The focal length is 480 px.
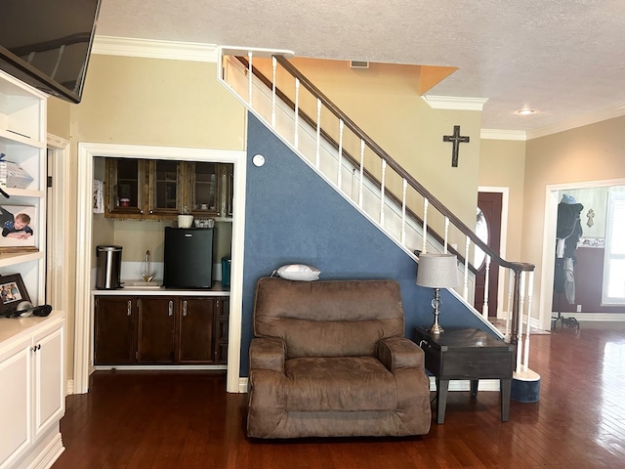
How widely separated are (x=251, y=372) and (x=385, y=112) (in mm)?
3216

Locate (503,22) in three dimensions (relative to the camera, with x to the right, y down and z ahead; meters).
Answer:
(1.26, -1.39, 3.17)

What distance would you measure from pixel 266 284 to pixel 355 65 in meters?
2.72

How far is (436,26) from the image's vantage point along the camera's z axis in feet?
10.8

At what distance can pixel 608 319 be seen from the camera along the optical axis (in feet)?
25.6

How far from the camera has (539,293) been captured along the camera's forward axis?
6.75 m

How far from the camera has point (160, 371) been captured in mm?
4477

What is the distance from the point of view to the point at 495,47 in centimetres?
359

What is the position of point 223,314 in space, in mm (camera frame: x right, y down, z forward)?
(-820, 730, 4422)

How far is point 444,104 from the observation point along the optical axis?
511cm

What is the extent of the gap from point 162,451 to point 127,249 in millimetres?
2419

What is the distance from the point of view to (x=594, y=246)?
7.84m

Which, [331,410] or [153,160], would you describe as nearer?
[331,410]

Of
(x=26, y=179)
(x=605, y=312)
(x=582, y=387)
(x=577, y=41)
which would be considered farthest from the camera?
(x=605, y=312)

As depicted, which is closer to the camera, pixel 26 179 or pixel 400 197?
pixel 26 179

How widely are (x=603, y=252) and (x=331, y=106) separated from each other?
6112mm

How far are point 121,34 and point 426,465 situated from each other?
12.2 ft

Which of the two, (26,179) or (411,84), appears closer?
(26,179)

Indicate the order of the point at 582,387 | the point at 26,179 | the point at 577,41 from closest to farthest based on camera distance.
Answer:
the point at 26,179, the point at 577,41, the point at 582,387

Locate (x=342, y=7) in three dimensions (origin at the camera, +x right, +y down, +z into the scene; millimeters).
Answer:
(188, -1431, 3037)

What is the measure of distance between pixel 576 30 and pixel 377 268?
2.24 meters

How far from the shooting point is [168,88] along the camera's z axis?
3.90 m

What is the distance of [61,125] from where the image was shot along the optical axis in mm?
3648
